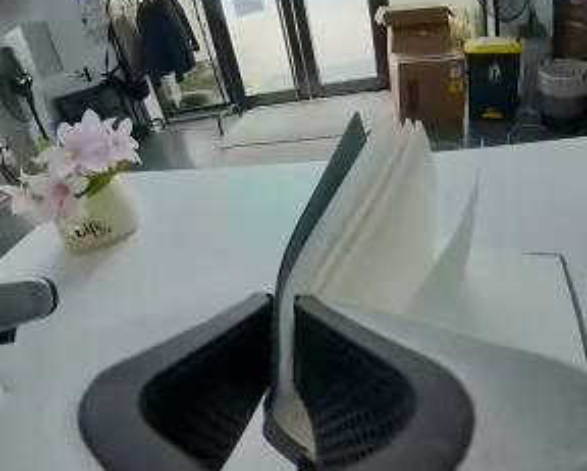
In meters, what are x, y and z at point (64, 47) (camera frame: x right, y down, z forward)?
(-2.665, -1.963, 2.561)

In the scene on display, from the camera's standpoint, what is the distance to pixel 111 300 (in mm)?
336

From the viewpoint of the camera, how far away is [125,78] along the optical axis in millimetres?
2548

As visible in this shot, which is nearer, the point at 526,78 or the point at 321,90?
the point at 526,78

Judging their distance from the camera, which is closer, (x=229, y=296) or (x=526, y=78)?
(x=229, y=296)

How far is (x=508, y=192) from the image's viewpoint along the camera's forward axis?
340mm

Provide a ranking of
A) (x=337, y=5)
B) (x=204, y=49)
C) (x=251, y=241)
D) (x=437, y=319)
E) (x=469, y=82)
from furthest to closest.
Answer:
(x=204, y=49) > (x=337, y=5) > (x=469, y=82) > (x=251, y=241) > (x=437, y=319)

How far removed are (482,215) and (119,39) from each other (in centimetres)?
314.2

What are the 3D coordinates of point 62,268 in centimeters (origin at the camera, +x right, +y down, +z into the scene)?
(-32.4, 6.4, 38.9)

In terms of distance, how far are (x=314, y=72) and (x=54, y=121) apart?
9.813 ft

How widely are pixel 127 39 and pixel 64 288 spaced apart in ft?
9.254

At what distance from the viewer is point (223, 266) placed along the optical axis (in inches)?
13.98

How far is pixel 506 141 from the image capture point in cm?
165.6

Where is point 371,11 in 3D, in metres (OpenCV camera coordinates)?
(0.711, -1.887, 2.146)

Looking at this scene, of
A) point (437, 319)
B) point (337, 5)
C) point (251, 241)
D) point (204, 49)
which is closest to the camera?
point (437, 319)

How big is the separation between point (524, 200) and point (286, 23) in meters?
2.793

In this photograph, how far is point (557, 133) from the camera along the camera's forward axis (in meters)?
1.546

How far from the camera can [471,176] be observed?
1.241ft

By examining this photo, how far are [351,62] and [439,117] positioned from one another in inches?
43.40

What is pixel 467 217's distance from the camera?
313 mm

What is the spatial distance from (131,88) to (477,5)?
3414 mm

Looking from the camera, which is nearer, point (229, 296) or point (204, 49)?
point (229, 296)

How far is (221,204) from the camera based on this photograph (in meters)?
0.447
